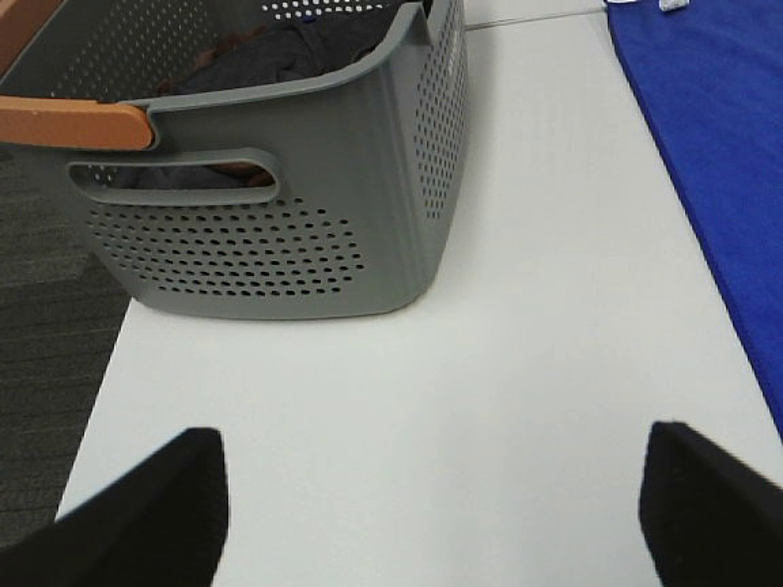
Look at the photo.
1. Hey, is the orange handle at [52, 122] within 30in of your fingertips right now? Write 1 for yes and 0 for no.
1
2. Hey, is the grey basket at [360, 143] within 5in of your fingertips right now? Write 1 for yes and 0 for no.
0
